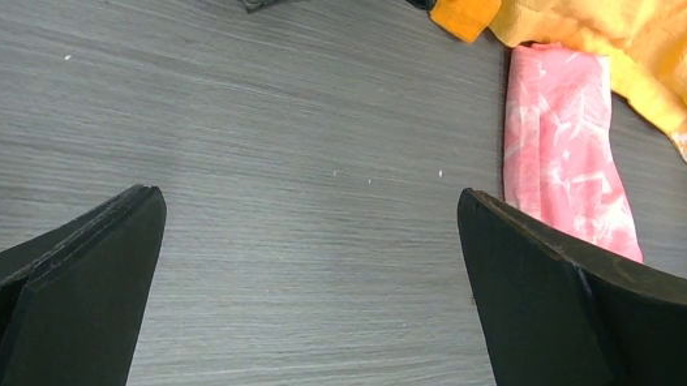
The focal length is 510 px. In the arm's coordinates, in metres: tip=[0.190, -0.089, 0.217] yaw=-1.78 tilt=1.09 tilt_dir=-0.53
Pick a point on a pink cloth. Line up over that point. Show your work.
Pink cloth: pixel (562, 180)
Going straight down, the gripper lands at: (142, 201)
Offset right in the image ≈ 0.377 m
Offset up in the image ≈ 0.019 m
Image right, in the arm's axes = (cos(yaw), sin(yaw)) = (cos(-1.78), sin(-1.78)) = (-0.208, -0.978)
Image up, in the arm's axes = (-sin(yaw), cos(yaw)) = (0.978, -0.208)
Move = offset right × image right + offset up × image up = 0.377 × (-0.208, -0.978) + 0.019 × (0.978, -0.208) = (-0.060, -0.373) m
Goal = tip + move = (0.190, -0.089) + (-0.060, -0.373) = (0.130, -0.462) m
Distance to move = √((-0.060)² + (-0.373)²) = 0.378 m
Already lined up (within 0.02 m)? 0.378 ≥ 0.02, so no
